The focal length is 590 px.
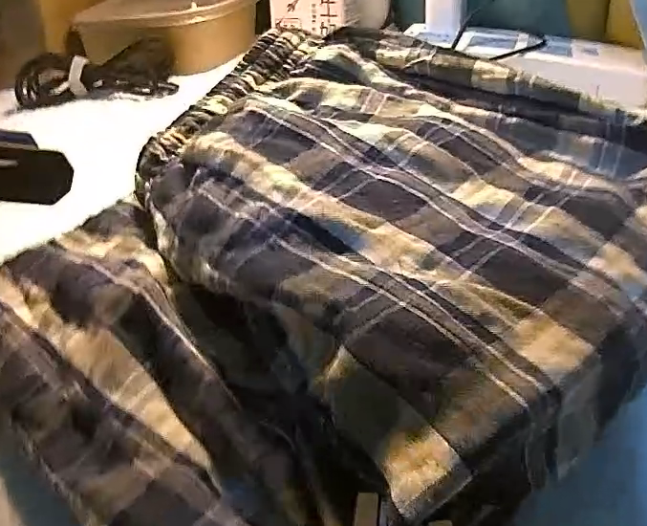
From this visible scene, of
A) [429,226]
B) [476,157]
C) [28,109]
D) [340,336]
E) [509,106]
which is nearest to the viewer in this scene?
[340,336]

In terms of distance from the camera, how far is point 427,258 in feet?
0.468

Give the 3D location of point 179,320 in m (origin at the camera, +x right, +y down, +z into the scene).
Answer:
(-0.044, 0.017, 0.175)

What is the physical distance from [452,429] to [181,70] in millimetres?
429

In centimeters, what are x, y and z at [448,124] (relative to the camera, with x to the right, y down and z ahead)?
(4.3, -5.0, 20.3)

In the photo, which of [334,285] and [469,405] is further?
[334,285]

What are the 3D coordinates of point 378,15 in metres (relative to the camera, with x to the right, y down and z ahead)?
(0.041, -0.210, 0.466)

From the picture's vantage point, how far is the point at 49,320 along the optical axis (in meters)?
0.197

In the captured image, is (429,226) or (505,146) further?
(505,146)

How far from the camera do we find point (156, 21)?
1.450ft

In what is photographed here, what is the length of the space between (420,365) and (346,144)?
98 millimetres

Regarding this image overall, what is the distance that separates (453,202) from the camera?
164 millimetres

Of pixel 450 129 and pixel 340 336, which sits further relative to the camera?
pixel 450 129

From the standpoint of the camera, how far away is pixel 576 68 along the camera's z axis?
1.207 feet

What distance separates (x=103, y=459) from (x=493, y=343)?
104mm

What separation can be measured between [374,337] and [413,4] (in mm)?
413

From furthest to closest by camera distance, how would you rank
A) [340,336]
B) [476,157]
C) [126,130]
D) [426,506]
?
[126,130]
[476,157]
[340,336]
[426,506]

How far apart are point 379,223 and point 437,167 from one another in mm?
36

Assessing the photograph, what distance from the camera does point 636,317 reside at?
0.130m

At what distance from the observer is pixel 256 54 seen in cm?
28.1

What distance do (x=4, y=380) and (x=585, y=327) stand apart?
0.595ft

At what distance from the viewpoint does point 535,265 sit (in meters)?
0.140

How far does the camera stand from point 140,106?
419mm
